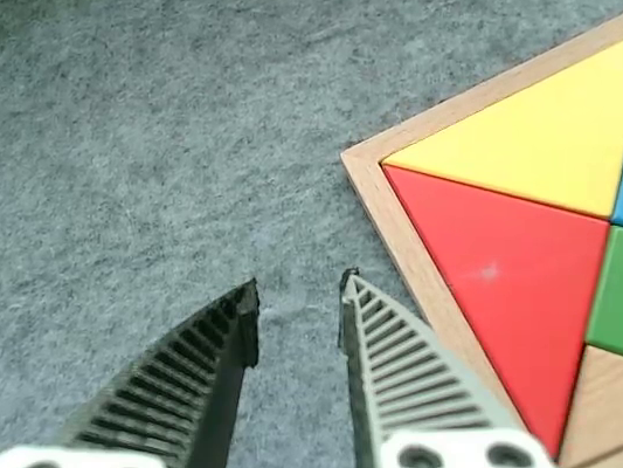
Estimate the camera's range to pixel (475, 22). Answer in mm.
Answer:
Approximately 199mm.
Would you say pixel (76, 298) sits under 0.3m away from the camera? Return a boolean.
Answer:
True
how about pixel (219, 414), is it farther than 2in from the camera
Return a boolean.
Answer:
True
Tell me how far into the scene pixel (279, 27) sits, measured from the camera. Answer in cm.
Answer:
Approximately 21.8cm.
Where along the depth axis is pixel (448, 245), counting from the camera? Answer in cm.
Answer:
Approximately 16.3cm.
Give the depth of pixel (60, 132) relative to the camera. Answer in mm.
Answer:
Approximately 223mm.
